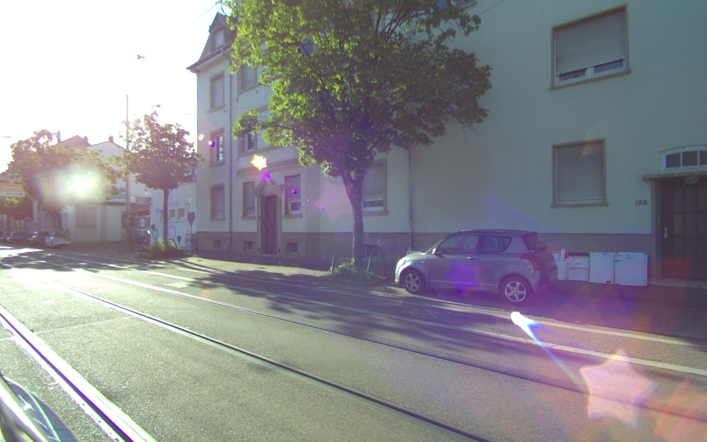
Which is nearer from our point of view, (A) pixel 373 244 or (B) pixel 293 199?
(A) pixel 373 244

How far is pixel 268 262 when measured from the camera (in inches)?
687

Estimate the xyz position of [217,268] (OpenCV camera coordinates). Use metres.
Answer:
(-5.78, 1.97, 16.35)

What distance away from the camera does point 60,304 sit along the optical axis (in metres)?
7.94

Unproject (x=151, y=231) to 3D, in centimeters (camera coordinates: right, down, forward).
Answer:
(-1469, 74, 2796)

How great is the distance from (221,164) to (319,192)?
8.71 m

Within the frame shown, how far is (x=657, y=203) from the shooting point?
916 centimetres

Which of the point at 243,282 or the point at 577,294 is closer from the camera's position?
the point at 577,294

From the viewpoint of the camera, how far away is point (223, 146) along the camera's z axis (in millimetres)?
24931

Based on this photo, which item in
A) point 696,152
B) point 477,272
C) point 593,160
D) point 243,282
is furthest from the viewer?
point 243,282

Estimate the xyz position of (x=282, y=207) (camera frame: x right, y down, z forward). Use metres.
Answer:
(-3.27, -0.59, 17.79)

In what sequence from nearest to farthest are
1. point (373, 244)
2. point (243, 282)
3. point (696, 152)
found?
1. point (696, 152)
2. point (243, 282)
3. point (373, 244)

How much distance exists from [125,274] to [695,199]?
17100 mm

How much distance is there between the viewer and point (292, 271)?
14.7 m

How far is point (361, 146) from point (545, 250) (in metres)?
5.25

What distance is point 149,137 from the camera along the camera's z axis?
806 inches

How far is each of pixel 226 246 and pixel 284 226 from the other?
5605mm

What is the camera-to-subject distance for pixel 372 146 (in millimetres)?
12262

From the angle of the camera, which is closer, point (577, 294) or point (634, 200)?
point (577, 294)

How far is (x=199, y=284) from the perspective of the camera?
1093 centimetres

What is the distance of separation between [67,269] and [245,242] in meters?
7.43

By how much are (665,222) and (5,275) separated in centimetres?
2023

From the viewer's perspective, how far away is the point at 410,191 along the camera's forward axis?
13461 millimetres
